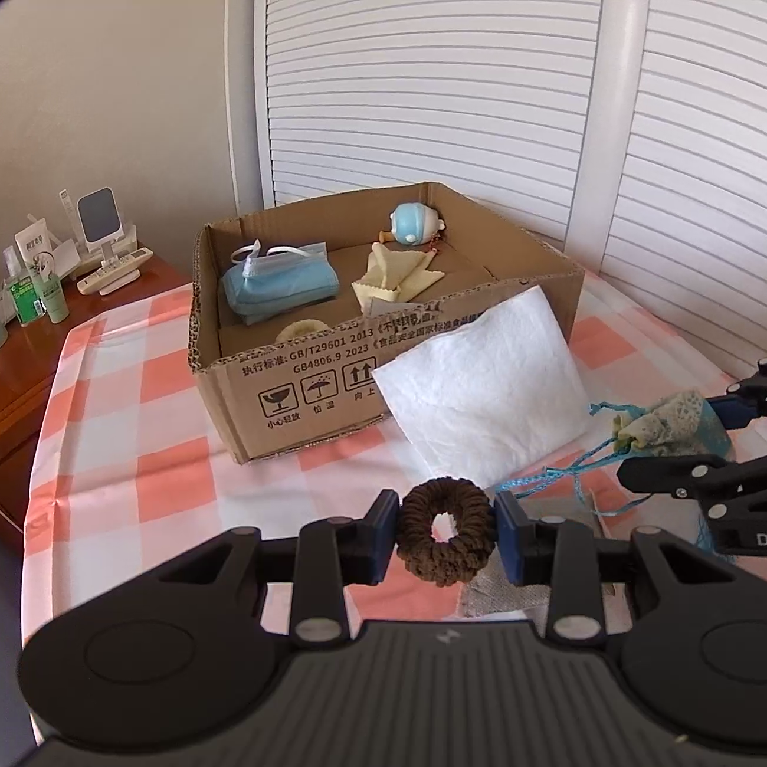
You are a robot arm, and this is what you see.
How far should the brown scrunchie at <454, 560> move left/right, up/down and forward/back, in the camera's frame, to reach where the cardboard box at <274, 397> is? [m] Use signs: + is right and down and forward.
(-0.095, -0.050, 0.093)

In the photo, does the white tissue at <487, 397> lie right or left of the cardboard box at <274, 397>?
right

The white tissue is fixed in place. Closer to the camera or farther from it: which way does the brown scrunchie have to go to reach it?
farther

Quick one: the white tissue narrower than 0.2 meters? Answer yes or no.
Yes

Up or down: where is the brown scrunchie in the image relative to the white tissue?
down

